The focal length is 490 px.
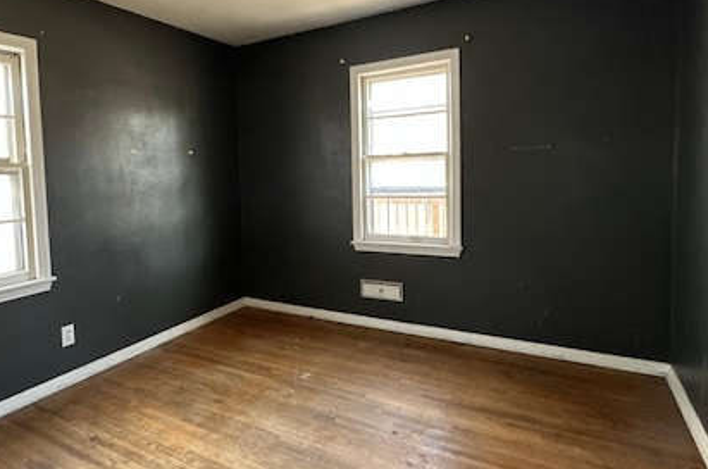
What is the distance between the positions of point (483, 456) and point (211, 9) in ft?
10.9

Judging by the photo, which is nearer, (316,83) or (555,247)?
(555,247)

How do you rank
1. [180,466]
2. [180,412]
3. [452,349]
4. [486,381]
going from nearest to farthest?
[180,466], [180,412], [486,381], [452,349]

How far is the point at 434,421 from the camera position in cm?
264

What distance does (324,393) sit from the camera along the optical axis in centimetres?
293

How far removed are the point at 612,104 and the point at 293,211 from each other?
2.49 metres

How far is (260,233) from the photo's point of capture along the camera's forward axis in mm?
4607

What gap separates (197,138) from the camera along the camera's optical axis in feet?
13.4

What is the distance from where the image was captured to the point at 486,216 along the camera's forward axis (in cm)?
369

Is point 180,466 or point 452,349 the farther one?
point 452,349

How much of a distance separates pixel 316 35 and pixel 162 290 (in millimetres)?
2490

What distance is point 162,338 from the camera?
3.69m

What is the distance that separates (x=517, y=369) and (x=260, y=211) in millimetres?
2560

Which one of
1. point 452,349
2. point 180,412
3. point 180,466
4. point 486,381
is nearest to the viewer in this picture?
point 180,466

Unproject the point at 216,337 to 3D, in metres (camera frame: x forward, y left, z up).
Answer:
(3.86, 1.15, -0.85)

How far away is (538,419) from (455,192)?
5.49ft

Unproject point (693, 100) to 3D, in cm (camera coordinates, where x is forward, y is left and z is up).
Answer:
(282, -171, 68)

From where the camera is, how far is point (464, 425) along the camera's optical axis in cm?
262

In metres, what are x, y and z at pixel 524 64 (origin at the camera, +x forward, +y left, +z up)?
(3.49, -1.10, 1.13)

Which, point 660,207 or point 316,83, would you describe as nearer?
point 660,207

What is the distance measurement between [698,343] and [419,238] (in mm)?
1824

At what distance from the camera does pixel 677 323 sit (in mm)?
3092

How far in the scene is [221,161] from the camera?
439 centimetres
